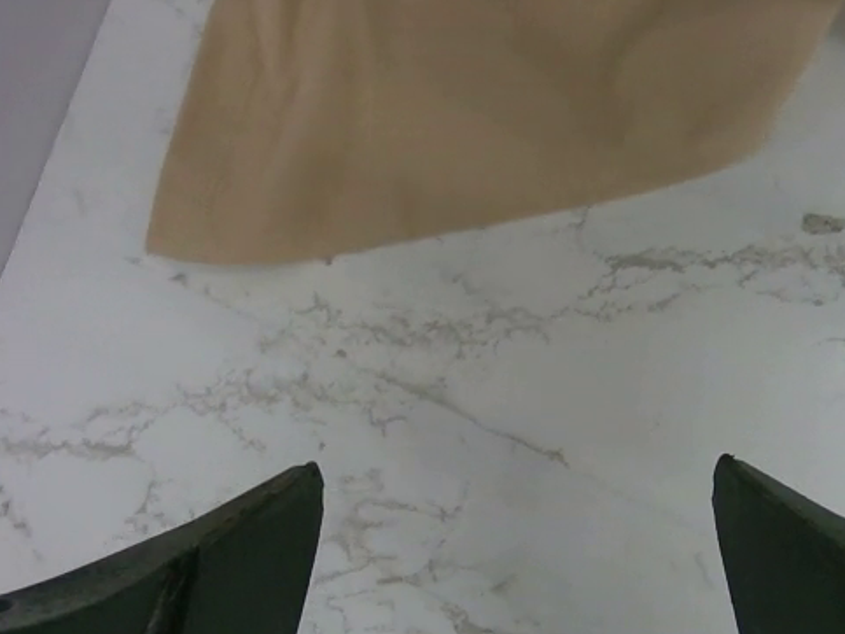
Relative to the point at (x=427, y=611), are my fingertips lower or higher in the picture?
Higher
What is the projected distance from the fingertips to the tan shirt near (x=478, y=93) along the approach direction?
17.3cm
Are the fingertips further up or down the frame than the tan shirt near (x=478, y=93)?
Down
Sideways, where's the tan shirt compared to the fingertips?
Left by 1.5cm
